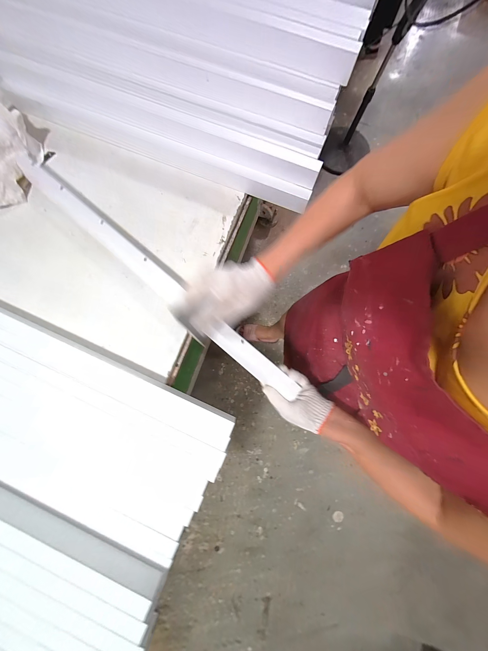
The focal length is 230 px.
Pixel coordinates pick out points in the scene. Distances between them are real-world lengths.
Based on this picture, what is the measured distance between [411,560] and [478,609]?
16.54 inches

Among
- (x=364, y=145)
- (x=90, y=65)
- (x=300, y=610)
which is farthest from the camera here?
(x=364, y=145)

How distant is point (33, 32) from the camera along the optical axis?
510mm

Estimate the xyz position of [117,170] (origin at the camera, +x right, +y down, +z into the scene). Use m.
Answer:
(-0.308, -0.378, 0.554)

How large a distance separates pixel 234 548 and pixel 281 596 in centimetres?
28.4

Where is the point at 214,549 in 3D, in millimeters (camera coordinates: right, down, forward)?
(-140, 1073, 1089)

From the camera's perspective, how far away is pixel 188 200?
0.534 metres

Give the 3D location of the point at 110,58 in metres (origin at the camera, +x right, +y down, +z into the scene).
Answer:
(-0.277, -0.556, 0.472)

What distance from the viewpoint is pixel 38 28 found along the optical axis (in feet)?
1.653

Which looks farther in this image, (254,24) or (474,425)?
(254,24)

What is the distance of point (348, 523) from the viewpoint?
115.1 cm

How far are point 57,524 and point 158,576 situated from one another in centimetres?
17.6

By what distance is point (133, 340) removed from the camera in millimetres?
477

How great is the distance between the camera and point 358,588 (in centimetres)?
111.4

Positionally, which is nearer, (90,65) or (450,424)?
(450,424)

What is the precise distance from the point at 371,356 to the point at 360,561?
150.6 cm

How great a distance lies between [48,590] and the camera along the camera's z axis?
0.315m

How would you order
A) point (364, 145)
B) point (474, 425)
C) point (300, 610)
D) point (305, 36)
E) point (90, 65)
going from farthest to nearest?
point (364, 145)
point (300, 610)
point (90, 65)
point (305, 36)
point (474, 425)

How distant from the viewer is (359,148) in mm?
1440

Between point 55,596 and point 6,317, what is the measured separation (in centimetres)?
45.3

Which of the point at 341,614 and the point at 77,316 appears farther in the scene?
the point at 341,614

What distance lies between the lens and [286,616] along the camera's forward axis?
3.368ft

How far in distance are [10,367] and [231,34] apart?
73.5 cm
